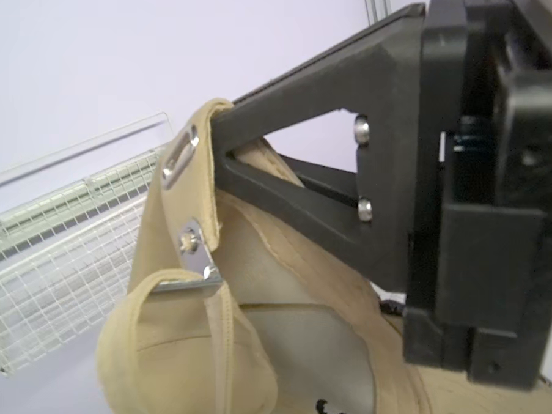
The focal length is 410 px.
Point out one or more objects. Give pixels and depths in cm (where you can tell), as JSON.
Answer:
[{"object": "silver buckle", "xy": [194, 267], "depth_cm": 11.7}, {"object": "strap", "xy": [171, 343]}]

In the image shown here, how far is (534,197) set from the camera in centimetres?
6.1

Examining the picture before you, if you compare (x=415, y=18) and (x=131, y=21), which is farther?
(x=131, y=21)

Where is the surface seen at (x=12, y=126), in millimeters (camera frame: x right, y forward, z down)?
(-282, 468, -81)

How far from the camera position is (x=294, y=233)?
5.70 inches

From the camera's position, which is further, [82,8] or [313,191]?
[82,8]

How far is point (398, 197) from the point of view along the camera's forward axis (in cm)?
9.8

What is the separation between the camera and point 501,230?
0.212ft

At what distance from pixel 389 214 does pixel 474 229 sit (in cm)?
3.5

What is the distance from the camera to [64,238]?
1.674ft

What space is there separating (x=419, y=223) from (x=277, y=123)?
45 mm

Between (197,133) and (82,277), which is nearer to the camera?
(197,133)

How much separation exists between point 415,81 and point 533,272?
42 mm

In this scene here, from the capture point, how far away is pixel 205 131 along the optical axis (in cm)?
12.4

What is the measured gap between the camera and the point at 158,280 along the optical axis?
0.105 m

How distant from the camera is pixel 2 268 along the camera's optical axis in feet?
1.573

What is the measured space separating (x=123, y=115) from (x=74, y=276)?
196 millimetres

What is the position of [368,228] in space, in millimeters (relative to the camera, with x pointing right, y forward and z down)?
(25, 109, 5)
